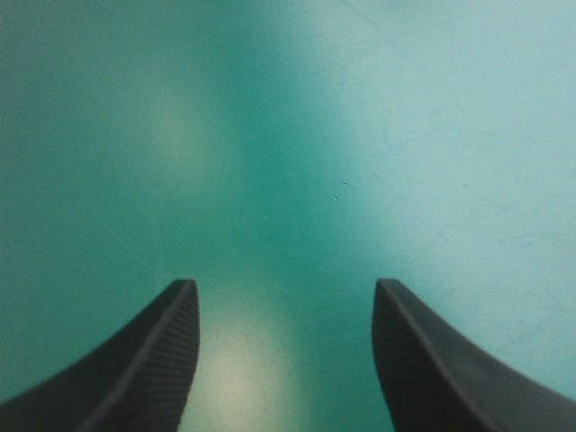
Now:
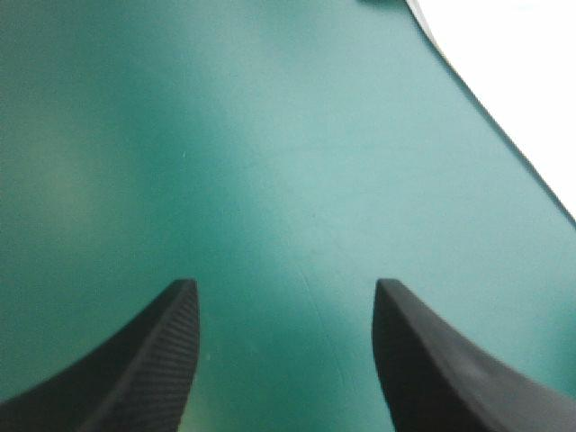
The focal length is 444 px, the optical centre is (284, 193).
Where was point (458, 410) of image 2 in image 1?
on the gripper
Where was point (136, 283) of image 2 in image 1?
[283, 126]
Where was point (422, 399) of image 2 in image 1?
on the gripper
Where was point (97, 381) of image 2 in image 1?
on the gripper
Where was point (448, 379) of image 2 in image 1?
on the gripper
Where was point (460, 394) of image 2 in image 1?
on the gripper
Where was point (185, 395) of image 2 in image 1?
on the gripper
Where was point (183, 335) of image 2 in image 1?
on the gripper
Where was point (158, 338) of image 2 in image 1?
on the gripper
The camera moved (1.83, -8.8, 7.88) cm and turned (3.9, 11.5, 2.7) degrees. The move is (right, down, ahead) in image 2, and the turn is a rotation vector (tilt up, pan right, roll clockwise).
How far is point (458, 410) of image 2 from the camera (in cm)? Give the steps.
Match in image 1: it moves with the camera, so can't triangulate
Depth ≈ 6.7 cm
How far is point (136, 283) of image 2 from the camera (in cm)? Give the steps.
Match in image 1: (283, 126)
Lens distortion: small
Corrected for the turn = (283, 126) rotated by (-3.9, -11.5, -2.7) degrees = (190, 158)
Shift in y = 158 - 283 = -125 px
Pixels from centre = 158 - 193 = -35 px
Depth = (focal length × move down - pixels from centre × move ahead) / shift = (444 × (-8.8) - (-35) × 7.88) / (-125) = (-3907.2 - (-275.8)) / (-125) = -3631.4 / (-125) = 29.1 cm
